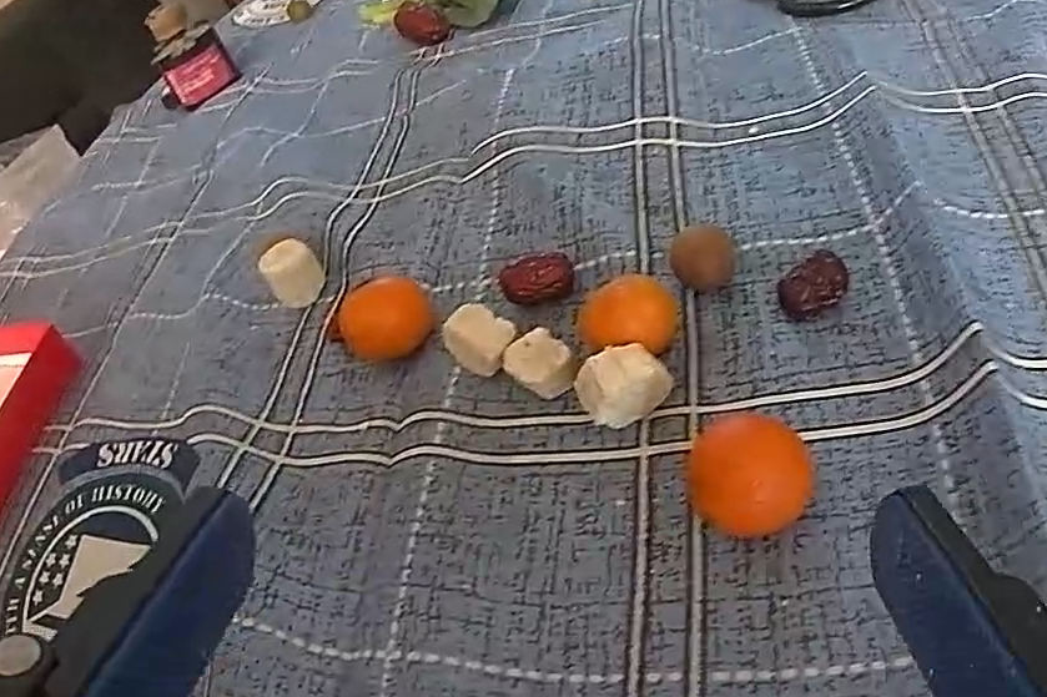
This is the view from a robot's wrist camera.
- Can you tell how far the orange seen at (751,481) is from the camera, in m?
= 0.182
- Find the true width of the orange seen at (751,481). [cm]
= 3.2
